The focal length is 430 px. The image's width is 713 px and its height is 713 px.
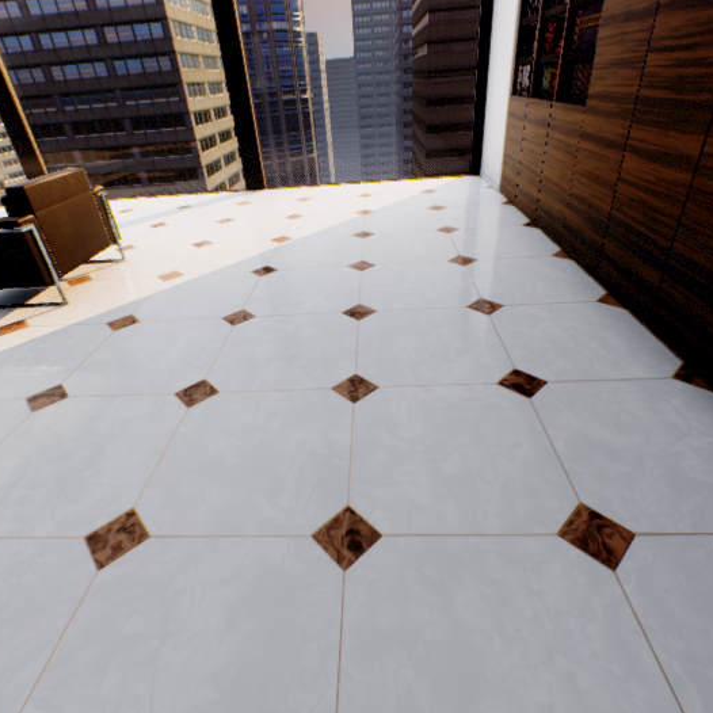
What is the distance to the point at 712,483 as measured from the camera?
147cm

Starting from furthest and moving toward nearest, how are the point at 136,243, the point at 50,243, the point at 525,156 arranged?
the point at 136,243, the point at 525,156, the point at 50,243

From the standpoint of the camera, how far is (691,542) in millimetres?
1302

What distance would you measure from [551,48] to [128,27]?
2687 inches

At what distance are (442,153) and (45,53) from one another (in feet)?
173

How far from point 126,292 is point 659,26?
11.4 feet

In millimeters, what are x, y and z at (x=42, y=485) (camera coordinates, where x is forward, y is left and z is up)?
(1634, 1180, -481)

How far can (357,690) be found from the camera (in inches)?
41.4

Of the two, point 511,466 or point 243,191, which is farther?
point 243,191

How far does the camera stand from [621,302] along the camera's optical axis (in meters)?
2.47

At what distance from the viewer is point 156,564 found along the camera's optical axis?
4.41 ft

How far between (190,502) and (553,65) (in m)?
4.00

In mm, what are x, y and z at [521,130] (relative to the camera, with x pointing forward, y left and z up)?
(3947, -1522, 2101)

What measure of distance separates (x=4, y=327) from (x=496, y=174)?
479cm

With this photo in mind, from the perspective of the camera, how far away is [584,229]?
2.84 m

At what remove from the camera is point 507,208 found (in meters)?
4.28

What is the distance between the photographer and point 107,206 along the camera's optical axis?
11.4 feet

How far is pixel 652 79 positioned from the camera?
6.77ft

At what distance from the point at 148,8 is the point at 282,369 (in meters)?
68.7

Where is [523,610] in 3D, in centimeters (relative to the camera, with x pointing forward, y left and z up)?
(118, -44, -66)

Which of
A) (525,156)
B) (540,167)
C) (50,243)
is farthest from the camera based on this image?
(525,156)

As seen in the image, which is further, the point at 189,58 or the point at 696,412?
the point at 189,58

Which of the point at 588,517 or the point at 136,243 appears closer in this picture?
the point at 588,517
